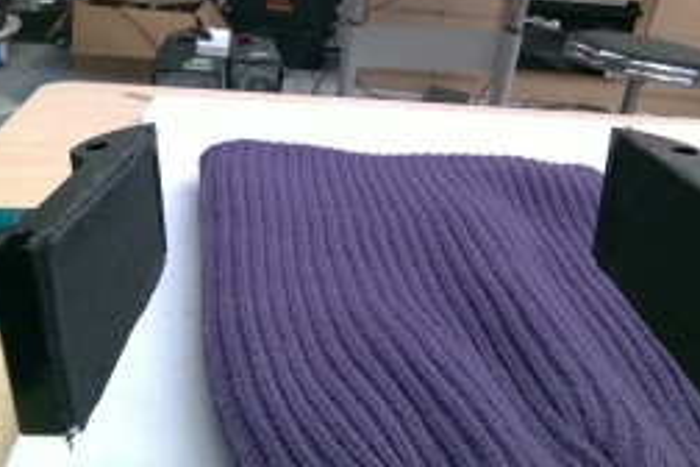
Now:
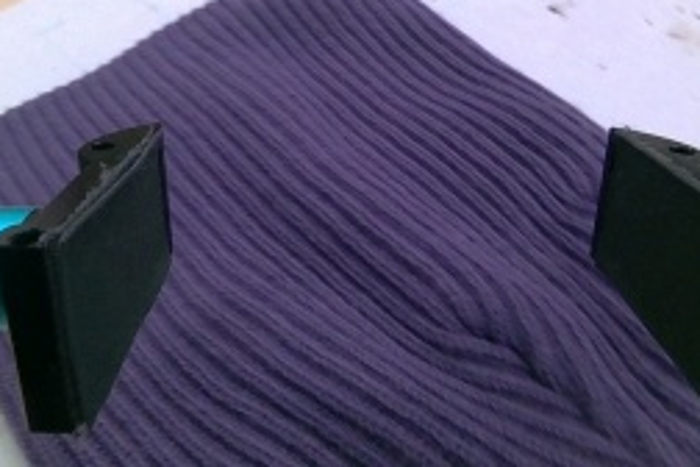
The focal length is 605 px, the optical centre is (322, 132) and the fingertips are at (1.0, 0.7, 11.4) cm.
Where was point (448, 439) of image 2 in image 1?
out of view
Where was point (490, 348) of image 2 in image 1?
[603, 462]
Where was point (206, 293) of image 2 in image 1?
[382, 303]
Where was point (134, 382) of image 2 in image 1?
[304, 322]
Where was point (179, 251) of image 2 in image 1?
[375, 277]
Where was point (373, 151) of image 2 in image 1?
[565, 297]
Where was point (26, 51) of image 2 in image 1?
[329, 126]
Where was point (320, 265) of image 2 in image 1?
[480, 337]
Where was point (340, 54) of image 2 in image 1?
[569, 231]
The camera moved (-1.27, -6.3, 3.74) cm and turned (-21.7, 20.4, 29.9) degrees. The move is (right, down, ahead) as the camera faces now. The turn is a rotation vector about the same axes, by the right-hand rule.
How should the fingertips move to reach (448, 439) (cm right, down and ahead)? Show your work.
Match in image 1: out of view, so can't triangulate
Depth ≈ 13.0 cm
Right of the camera = (x − centre x) × depth ÷ focal length = (448 − 322) × 13.0 ÷ 605 = 2.7 cm
Down from the camera = (y − centre y) × depth ÷ focal length = (439 − 132) × 13.0 ÷ 605 = 6.6 cm
Offset = (right, down, depth) − fingertips = (2.7, 6.6, 13.0) − (1.0, 0.7, 11.4) = (1.7, 5.9, 1.6) cm
Would closing now pinch that exact spot? no
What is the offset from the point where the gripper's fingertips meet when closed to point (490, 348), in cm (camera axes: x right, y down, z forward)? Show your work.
Match in image 1: (603, 462)
Lens distortion: small
Corrected for the turn = (603, 462) rotated by (21.7, -20.4, -29.9) degrees = (412, 97)
Disparity in y = 97 − 348 = -251 px
Pixels from centre = 97 − 132 = -35 px
Depth = (focal length × move down − pixels from centre × move ahead) ÷ disparity = (605 × (-6.3) − (-35) × 3.74) ÷ (-251) = (-3811.5 − (-130.9)) ÷ (-251) = -3680.6 ÷ (-251) = 14.7 cm
Right of the camera = (x − centre x) × depth ÷ focal length = (490 − 322) × 14.7 ÷ 605 = 4.1 cm
Down from the camera = (y − centre y) × depth ÷ focal length = (348 − 132) × 14.7 ÷ 605 = 5.2 cm
Offset = (right, down, depth) − fingertips = (4.1, 5.2, 14.7) − (1.0, 0.7, 11.4) = (3.1, 4.5, 3.3) cm
Would closing now pinch that exact spot? no
